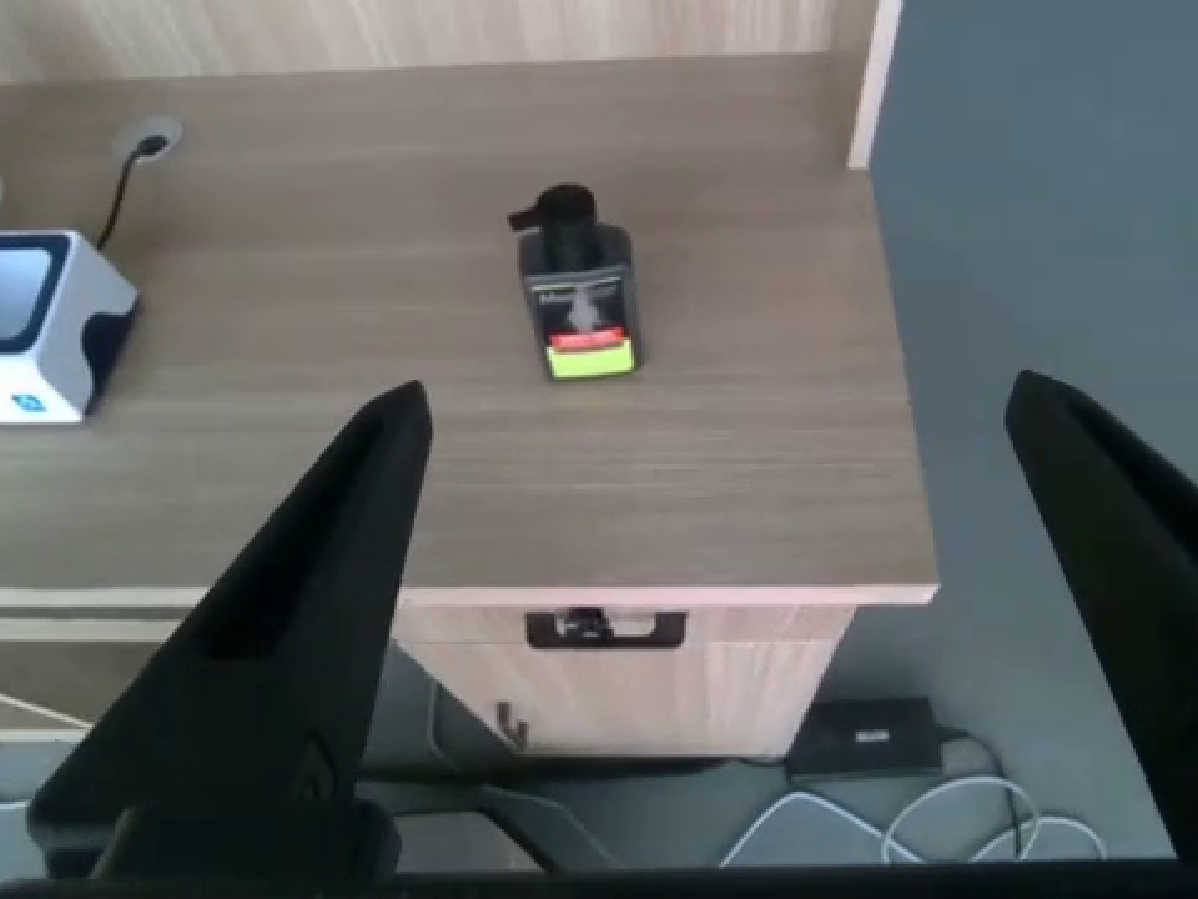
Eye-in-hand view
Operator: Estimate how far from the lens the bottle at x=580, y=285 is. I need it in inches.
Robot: 17.4 in.
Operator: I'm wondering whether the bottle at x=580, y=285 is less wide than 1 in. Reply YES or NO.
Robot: NO.
